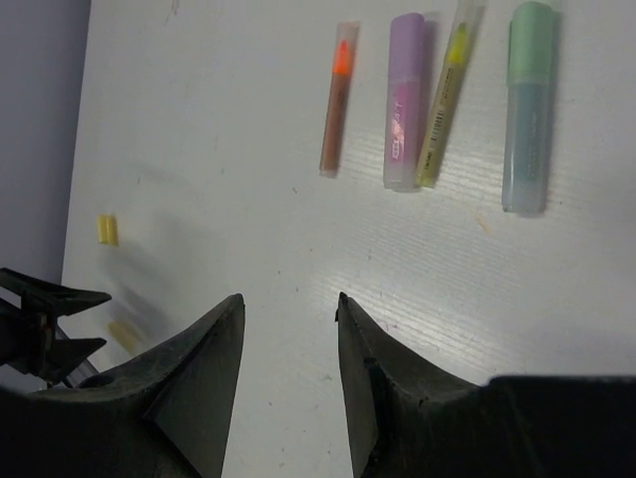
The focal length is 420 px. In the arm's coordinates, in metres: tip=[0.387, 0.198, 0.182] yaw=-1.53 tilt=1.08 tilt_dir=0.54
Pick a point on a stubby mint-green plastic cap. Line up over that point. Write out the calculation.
Stubby mint-green plastic cap: at (533, 26)
Going straight down, the gripper lands at: (466, 284)
Offset right in the picture: about 0.046 m
Offset up in the picture: about 0.146 m
Picture right, in the arm's axes = (cos(yaw), sin(yaw)) = (cos(-1.53), sin(-1.53)) = (0.041, -0.999)
Picture up, in the arm's axes = (-sin(yaw), cos(yaw)) = (0.999, 0.041)
Move = offset right * picture right + offset up * picture up = 0.046 * (0.041, -0.999) + 0.146 * (0.999, 0.041) = (0.148, -0.040) m
New position = tip + move = (0.387, 0.198) + (0.148, -0.040) = (0.535, 0.158) m
Distance to move = sqrt(0.148^2 + (-0.040)^2) = 0.153 m
Lined up before moving (within 0.02 m)? 0.153 >= 0.02, so no
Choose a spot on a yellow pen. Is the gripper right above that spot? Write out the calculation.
Yellow pen: at (455, 59)
Going straight down, the gripper lands at: (466, 284)
Offset right in the picture: about -0.002 m
Offset up in the picture: about 0.146 m
Picture right, in the arm's axes = (cos(yaw), sin(yaw)) = (cos(-1.53), sin(-1.53)) = (0.041, -0.999)
Picture up, in the arm's axes = (-sin(yaw), cos(yaw)) = (0.999, 0.041)
Move = offset right * picture right + offset up * picture up = -0.002 * (0.041, -0.999) + 0.146 * (0.999, 0.041) = (0.146, 0.008) m
New position = tip + move = (0.387, 0.198) + (0.146, 0.008) = (0.533, 0.206) m
Distance to move = sqrt(0.146^2 + 0.008^2) = 0.146 m
Lined up (within 0.02 m)? 0.146 >= 0.02, so no
